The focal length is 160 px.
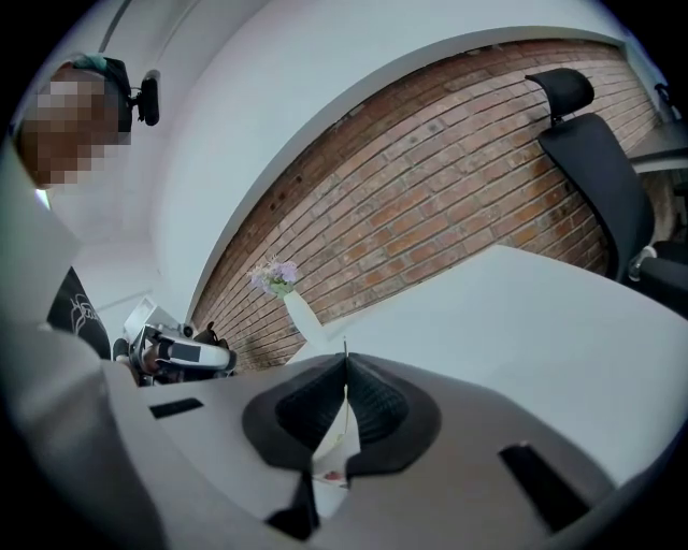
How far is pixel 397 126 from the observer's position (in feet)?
1.49

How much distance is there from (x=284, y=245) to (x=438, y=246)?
2.233 ft

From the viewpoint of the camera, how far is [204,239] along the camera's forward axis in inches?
32.35

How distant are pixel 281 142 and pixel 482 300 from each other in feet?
2.57

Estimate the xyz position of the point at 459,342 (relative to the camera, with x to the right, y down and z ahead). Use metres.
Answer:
(0.197, 0.116, 0.233)

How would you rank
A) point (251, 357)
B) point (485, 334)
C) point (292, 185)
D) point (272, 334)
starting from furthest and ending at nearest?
point (251, 357), point (272, 334), point (292, 185), point (485, 334)

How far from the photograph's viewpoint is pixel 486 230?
1.443ft

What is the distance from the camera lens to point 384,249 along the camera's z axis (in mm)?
596

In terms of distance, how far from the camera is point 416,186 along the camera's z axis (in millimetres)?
495

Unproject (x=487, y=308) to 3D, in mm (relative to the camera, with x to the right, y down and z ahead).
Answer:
(275, 66, 251)

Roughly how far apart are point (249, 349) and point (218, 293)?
1.809 ft

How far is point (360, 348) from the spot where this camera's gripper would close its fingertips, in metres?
0.33

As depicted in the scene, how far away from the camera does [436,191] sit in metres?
0.47

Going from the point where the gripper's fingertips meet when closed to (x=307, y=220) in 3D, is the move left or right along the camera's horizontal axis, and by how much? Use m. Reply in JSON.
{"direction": "left", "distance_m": 0.156}

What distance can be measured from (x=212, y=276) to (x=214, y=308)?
375mm

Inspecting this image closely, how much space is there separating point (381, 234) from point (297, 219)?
1.278ft

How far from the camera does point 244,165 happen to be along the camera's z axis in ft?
1.86

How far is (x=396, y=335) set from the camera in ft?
1.23

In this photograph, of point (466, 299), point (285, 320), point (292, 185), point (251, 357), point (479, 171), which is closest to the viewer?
point (466, 299)

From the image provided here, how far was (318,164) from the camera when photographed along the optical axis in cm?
60.4

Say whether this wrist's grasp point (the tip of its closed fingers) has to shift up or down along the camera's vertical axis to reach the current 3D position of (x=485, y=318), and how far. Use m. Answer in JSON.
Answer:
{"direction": "down", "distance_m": 0.027}

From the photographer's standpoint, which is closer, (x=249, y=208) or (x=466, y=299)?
(x=466, y=299)

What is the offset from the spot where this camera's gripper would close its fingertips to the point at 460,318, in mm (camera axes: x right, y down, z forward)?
(242, 36, 177)

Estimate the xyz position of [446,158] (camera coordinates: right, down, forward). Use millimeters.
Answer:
(346, -396, 429)

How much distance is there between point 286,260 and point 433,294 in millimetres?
673

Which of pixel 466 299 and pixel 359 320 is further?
pixel 359 320

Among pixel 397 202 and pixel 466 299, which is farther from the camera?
pixel 397 202
